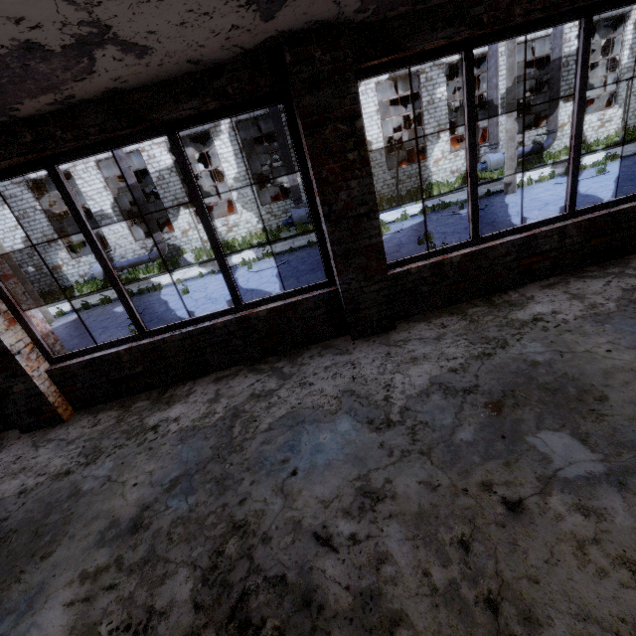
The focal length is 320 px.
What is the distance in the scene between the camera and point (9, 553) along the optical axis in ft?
8.48

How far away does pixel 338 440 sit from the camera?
2.77m

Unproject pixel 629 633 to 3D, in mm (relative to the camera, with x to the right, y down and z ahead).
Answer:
(1374, 1391, 1402)

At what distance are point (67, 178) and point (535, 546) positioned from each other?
110 ft

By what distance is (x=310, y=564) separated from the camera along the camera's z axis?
6.43 ft

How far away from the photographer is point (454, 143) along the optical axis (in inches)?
960

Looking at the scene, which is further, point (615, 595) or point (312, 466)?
point (312, 466)

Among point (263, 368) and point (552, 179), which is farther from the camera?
point (552, 179)

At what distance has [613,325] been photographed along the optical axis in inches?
126

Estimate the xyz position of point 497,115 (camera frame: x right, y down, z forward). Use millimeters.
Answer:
(11317, -12758, 20062)

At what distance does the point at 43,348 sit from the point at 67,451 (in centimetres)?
139

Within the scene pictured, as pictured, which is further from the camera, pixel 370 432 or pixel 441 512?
pixel 370 432

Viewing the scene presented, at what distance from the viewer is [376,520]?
82.6 inches

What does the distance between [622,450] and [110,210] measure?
25.6 metres

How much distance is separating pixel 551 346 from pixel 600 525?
1.80m

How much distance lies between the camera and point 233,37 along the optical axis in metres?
2.55

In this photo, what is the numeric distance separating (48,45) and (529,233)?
4.94 meters

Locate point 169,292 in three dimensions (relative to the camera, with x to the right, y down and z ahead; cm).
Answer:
(-661, -113, 1414)

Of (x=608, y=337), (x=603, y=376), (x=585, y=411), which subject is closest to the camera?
(x=585, y=411)

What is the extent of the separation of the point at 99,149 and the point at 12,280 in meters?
2.14

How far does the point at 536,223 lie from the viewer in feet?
13.6

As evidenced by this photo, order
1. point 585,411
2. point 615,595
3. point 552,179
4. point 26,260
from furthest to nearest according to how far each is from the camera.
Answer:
point 26,260 > point 552,179 > point 585,411 > point 615,595

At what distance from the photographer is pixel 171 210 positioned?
2123 centimetres
